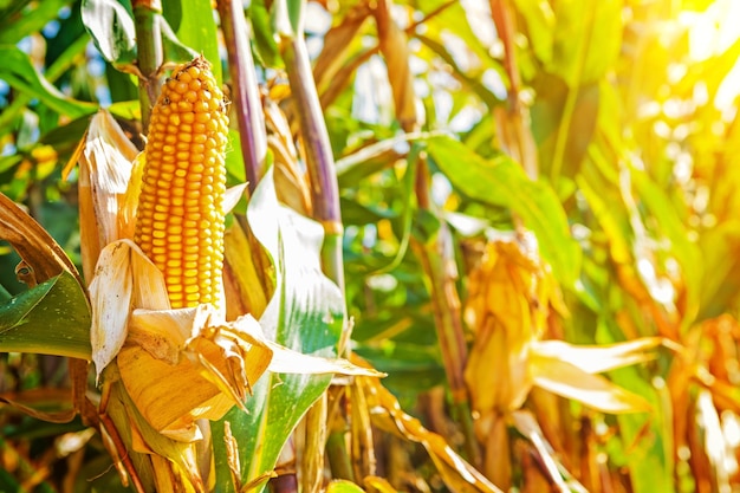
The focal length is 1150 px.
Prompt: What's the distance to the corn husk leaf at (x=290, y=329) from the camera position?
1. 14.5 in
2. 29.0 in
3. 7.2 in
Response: 2

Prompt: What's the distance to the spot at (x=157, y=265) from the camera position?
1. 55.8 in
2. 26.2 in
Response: 2

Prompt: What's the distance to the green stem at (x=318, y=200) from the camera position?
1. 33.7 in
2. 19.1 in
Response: 1

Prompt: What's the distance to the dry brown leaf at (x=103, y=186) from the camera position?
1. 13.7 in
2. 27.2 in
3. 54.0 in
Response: 2

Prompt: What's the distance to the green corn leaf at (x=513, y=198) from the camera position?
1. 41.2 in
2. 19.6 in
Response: 1

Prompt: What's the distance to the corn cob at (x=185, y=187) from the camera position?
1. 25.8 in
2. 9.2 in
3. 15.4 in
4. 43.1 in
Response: 1

